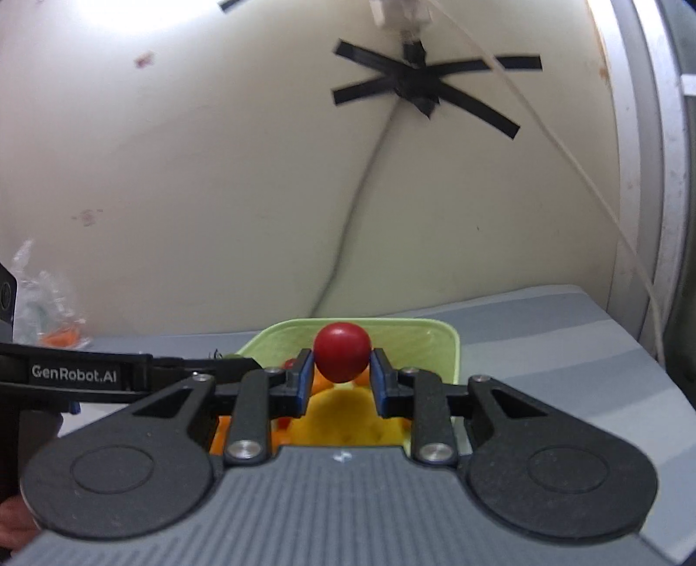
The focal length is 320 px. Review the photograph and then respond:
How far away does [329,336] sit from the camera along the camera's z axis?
0.13m

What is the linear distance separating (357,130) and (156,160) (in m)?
0.25

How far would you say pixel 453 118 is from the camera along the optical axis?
0.942 feet

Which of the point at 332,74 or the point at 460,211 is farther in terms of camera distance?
the point at 460,211

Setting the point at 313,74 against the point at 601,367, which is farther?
the point at 313,74

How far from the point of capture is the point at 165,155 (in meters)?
0.34

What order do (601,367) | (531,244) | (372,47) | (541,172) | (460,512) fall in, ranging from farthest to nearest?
(531,244)
(541,172)
(372,47)
(601,367)
(460,512)

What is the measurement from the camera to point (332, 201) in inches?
13.42

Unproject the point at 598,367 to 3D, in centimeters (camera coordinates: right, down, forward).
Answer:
(21.3, 7.3, 19.9)

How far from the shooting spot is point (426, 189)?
1.058 ft

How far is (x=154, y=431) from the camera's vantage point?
0.06 meters

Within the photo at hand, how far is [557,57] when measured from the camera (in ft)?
0.76

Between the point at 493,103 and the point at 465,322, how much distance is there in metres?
0.23

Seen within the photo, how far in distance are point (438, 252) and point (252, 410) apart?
31.3cm

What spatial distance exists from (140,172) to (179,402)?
0.39 metres

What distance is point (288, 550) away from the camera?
3.3 centimetres

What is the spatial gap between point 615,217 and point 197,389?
0.46 metres

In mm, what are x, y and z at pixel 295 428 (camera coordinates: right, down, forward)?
(-26, 82, 165)

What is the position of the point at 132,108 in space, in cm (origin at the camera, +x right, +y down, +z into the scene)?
(-27.3, -22.5, 31.3)

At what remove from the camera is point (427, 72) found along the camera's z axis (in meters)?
0.27

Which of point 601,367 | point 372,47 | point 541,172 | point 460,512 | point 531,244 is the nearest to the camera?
point 460,512

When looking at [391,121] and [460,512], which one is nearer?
[460,512]
